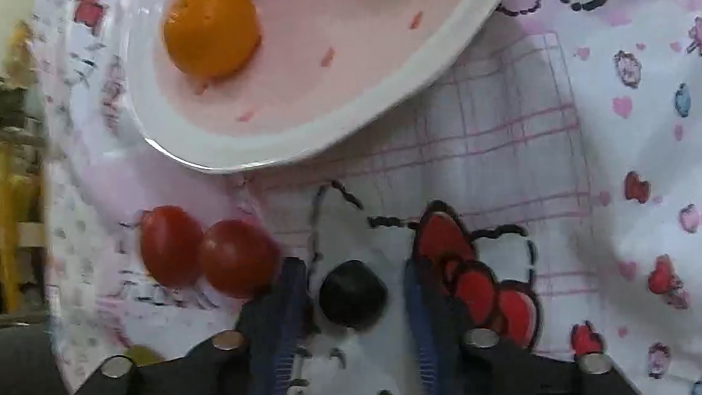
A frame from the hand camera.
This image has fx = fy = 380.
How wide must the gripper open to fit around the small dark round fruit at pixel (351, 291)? It's about 0.9 in across.
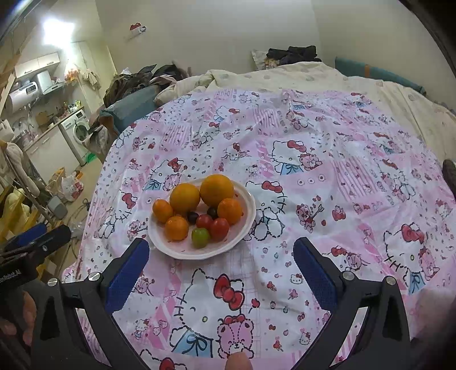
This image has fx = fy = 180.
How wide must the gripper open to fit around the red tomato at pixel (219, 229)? It's about 1.1 in across.
